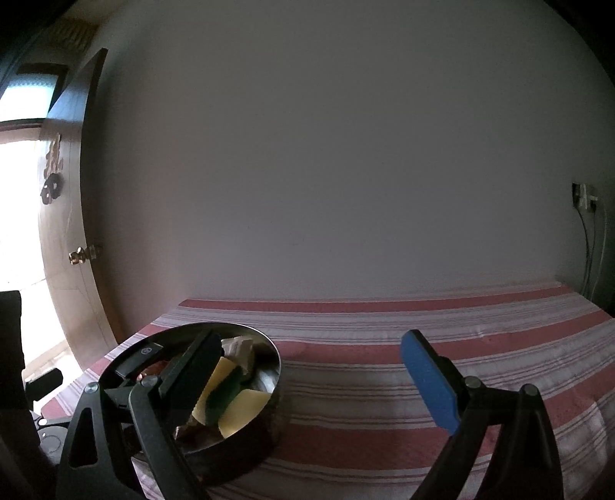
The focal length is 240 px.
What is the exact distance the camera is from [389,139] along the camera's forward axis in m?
0.436

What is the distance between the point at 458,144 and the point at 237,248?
23.11 inches

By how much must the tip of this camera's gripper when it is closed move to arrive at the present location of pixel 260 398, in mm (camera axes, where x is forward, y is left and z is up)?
(73, 50, -95)

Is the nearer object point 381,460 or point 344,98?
point 381,460

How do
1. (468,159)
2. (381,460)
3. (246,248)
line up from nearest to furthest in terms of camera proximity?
(381,460) < (468,159) < (246,248)

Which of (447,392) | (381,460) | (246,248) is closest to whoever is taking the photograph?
(447,392)

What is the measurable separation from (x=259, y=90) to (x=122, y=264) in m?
0.776

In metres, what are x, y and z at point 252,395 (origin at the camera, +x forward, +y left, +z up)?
(0.207, 0.057, -0.131)

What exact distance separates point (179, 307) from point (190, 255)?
15.6 centimetres

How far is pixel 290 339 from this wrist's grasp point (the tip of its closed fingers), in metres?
0.301

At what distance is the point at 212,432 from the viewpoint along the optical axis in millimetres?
204

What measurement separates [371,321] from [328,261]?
17.4cm

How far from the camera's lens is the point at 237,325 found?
326mm

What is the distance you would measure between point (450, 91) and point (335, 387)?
629 millimetres

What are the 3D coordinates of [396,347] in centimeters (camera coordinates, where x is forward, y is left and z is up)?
(34.0, -13.7, -13.2)

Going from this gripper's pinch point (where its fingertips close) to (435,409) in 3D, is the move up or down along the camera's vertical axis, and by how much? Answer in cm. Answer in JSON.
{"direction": "down", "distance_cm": 2.0}

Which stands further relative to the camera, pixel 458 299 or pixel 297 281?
pixel 297 281

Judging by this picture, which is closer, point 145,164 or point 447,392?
point 447,392

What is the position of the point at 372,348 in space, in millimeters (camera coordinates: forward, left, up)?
(352, -99, -134)

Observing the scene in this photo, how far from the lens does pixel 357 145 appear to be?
455mm

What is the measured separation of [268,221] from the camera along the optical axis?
54.8cm

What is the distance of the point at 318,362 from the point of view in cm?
33.7

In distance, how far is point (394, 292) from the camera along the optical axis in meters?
0.530

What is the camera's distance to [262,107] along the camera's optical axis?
1.541ft

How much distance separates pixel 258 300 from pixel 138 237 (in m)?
0.488

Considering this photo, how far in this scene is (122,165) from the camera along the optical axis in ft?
1.972

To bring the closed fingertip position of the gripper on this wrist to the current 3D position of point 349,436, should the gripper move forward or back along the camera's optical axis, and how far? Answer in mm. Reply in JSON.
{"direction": "forward", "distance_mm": 67}
